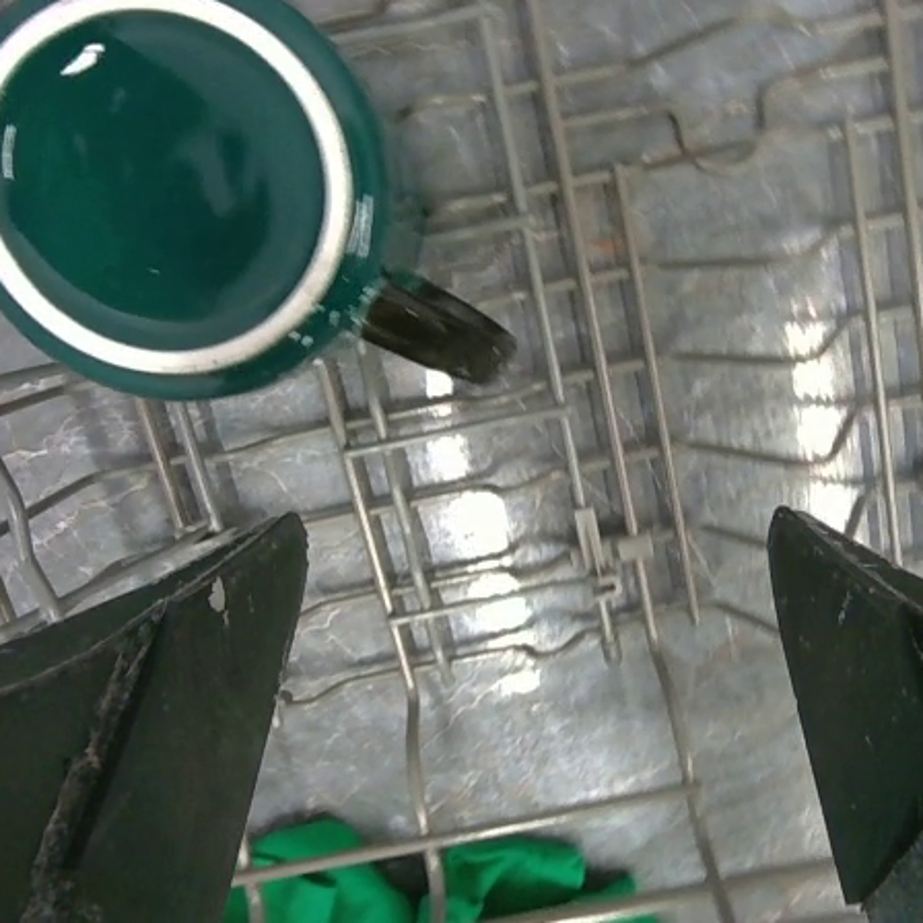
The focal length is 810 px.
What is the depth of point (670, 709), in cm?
28.8
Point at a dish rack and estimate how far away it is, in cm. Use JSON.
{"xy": [825, 217], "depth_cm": 24.9}
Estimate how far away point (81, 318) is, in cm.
15.1
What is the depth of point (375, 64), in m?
0.23
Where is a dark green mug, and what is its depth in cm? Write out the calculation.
Pixel: (184, 207)
Edges: (18, 328), (375, 114)
Size in pixels = √((375 - 18)² + (328 - 114)²) = 416 px
Actual size ≈ 7.9 cm
Distance from the camera = focal length · actual size / size in pixels = 810 · 7.9 / 416 = 15.4 cm
